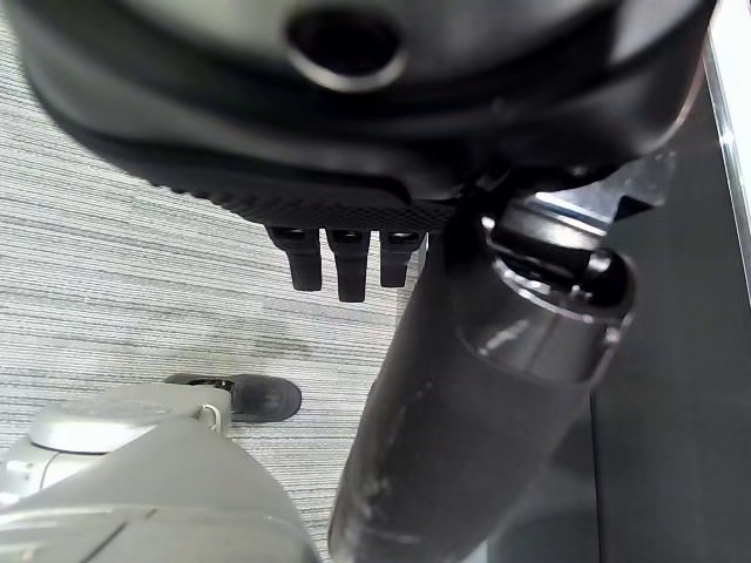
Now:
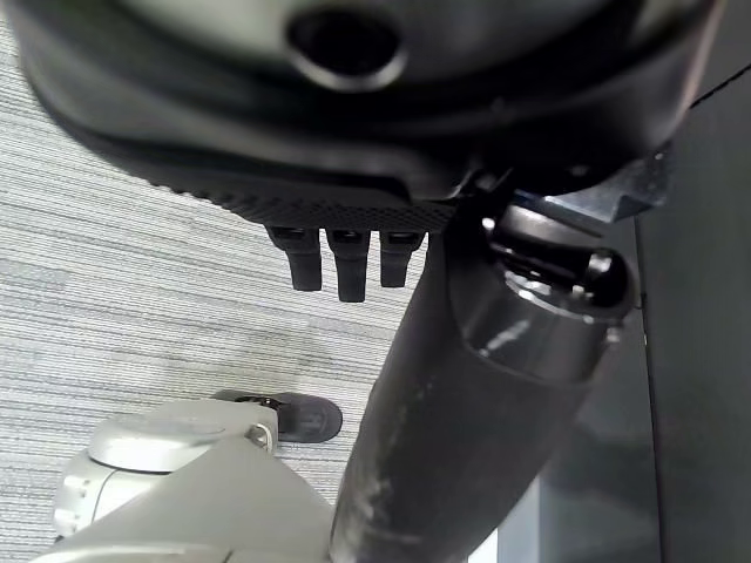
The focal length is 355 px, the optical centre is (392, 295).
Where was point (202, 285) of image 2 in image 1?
[147, 267]
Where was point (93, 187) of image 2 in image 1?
[22, 164]
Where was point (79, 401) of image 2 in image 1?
[21, 390]
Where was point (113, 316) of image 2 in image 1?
[51, 301]
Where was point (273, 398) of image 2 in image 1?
[229, 380]
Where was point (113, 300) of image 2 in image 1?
[50, 285]
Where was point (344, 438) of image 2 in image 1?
[304, 415]
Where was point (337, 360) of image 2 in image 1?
[294, 340]
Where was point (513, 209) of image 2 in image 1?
moved
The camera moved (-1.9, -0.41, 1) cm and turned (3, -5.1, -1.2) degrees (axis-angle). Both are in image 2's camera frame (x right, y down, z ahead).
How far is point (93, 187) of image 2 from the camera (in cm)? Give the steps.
Same point in image 1: (22, 164)
Lens distortion: small
Corrected for the turn = (22, 164) rotated by (-3, 5.1, 1.2) degrees = (90, 188)
Disparity in x = 90 − 93 = -3 px, too small to triangulate
Depth by eye ≈ 50.4 cm
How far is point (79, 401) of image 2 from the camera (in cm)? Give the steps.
Same point in image 1: (21, 390)
Lens distortion: small
Corrected for the turn = (21, 390) rotated by (-3, 5.1, 1.2) degrees = (75, 394)
Disparity in y = 394 − 401 = -7 px, too small to triangulate
Depth by eye ≈ 45.5 cm
